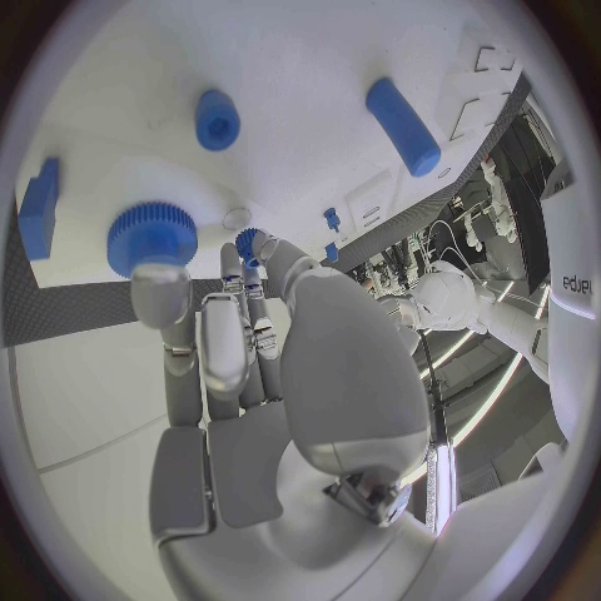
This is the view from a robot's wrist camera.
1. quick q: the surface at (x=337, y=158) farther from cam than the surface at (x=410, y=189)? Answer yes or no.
No
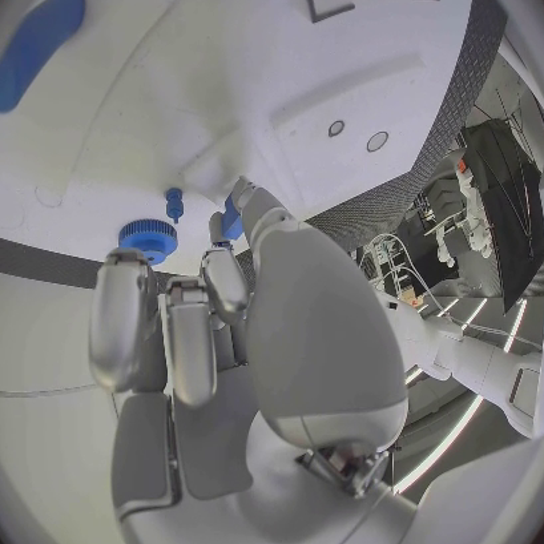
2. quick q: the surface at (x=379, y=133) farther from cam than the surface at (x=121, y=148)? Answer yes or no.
Yes
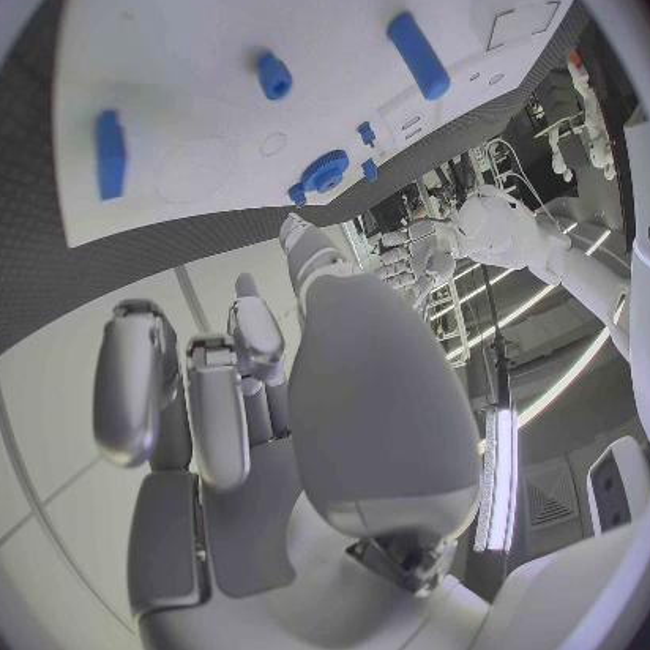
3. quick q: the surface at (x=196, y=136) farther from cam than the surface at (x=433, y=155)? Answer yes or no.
No
